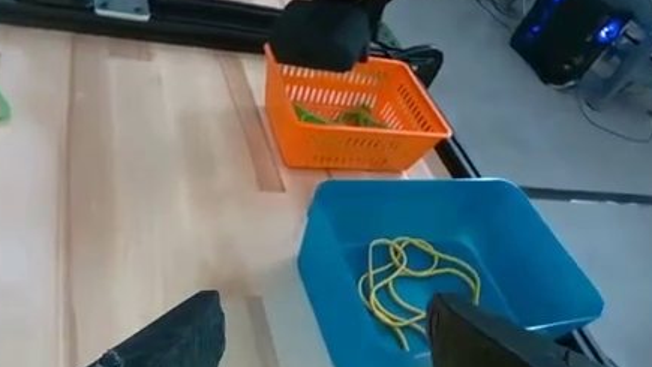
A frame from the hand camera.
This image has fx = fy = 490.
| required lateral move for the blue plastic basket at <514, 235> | Right. |
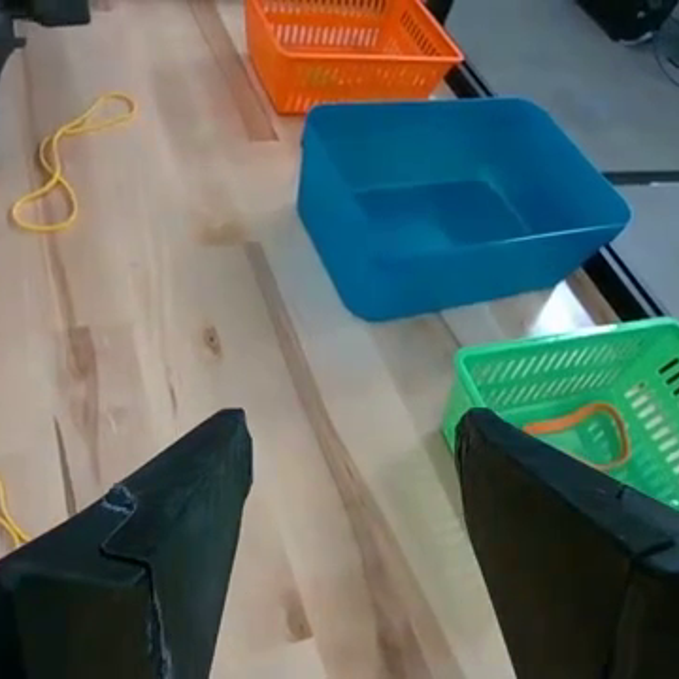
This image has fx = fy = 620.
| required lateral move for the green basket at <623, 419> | Right. |
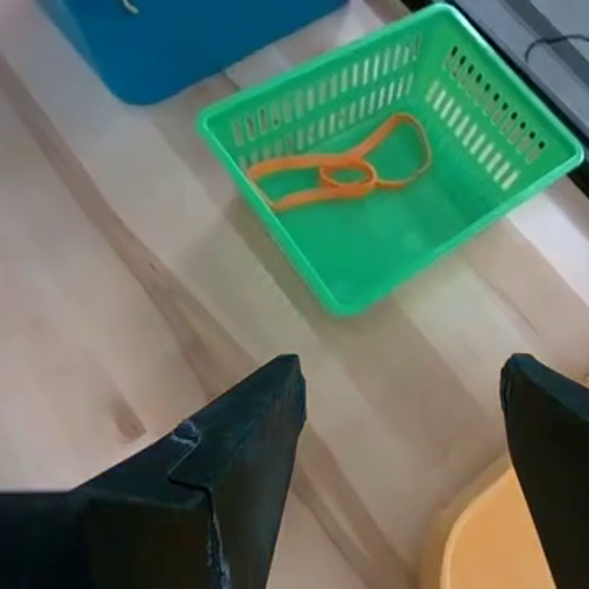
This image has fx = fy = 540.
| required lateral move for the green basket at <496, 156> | Right. |
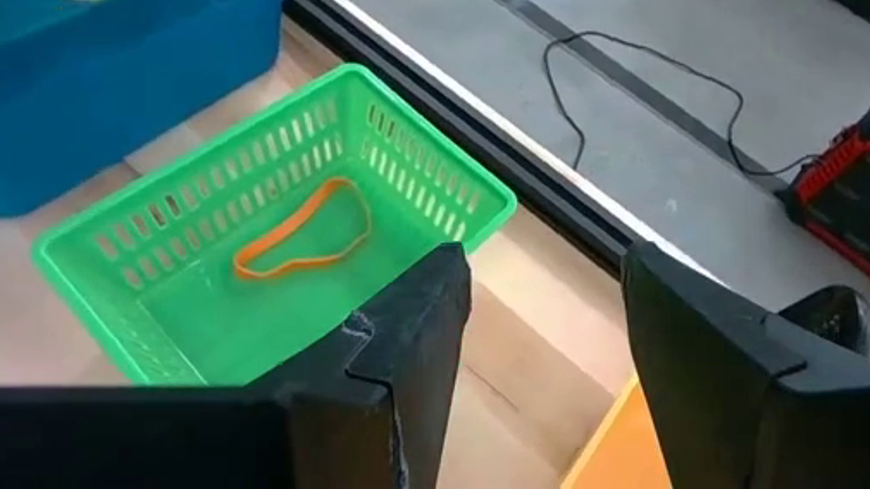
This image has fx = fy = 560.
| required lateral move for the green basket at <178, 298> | Left. |
